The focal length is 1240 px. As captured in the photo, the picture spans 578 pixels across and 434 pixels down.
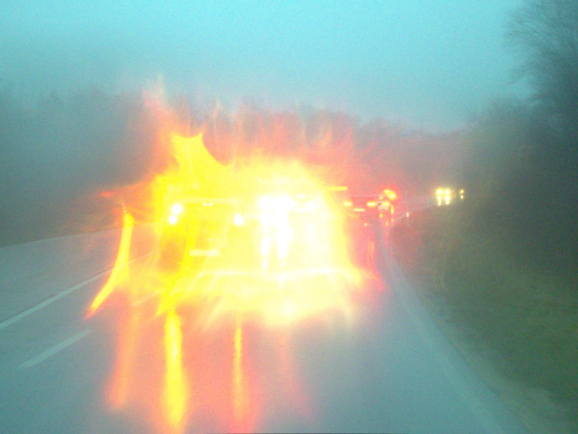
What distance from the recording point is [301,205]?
237 ft

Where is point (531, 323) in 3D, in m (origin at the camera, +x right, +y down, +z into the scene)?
(2.85, 1.24, 14.50)

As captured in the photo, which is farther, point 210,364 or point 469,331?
point 210,364

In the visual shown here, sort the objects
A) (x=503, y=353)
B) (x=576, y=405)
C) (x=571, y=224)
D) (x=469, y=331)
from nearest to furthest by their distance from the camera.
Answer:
1. (x=576, y=405)
2. (x=503, y=353)
3. (x=469, y=331)
4. (x=571, y=224)

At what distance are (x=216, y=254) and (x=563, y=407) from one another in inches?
463

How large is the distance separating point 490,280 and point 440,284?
99 centimetres

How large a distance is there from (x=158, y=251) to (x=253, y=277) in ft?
5.52

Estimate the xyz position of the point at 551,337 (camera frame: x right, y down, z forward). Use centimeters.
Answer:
(281, 128, 1323)

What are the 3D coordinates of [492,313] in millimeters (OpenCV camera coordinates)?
(2718, 1283, 16547)

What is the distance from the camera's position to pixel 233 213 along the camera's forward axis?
69.2ft

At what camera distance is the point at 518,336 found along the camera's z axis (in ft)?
43.8

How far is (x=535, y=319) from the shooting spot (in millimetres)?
15948

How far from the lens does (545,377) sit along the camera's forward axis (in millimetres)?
11157

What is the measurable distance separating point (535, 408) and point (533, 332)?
13.8 feet

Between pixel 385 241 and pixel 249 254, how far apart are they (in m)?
36.5

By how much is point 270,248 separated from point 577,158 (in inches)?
523

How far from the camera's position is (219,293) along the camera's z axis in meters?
21.0

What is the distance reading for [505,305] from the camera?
17641 millimetres

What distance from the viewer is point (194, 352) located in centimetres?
2095

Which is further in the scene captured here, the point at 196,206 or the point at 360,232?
the point at 360,232

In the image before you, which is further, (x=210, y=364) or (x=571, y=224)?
(x=571, y=224)

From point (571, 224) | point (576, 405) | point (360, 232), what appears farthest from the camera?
point (360, 232)

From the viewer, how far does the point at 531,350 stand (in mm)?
12761
